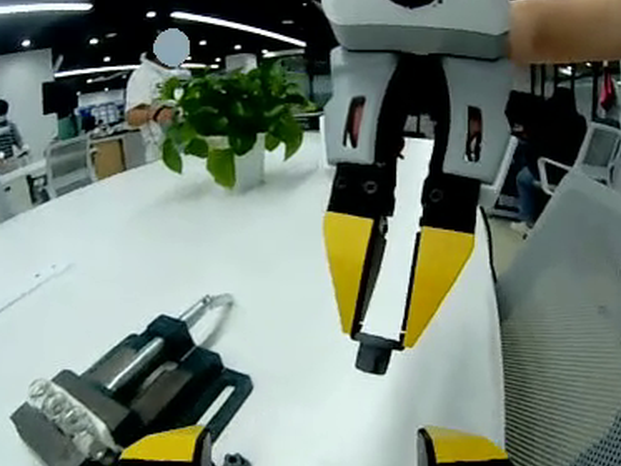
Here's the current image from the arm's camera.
### Estimate how far from the lens the surface at (420, 157) is. (in mm) No need to be exact.
1114

### By what amount is the surface at (520, 363) deeper than the surface at (318, 428)? (in mm) No need to be exact.
50

### So how far is the surface at (471, 403) from the surface at (318, 428)? (in mm) No need to be exact.
113

### depth from camera for the surface at (493, 413)
(in mm) No need to be exact.
200

### The surface at (471, 403) is less than 100 mm from camera, true? Reply YES or NO.
NO.

### how far apart the surface at (520, 363) and the surface at (447, 84)
(in mm) No need to be exact.
245

### what is distance between the surface at (493, 413) and the surface at (420, 157)
(in mm) No need to be exact.
1016

### Depth reading at the surface at (498, 19)? (in mm) No need to be exact.
102

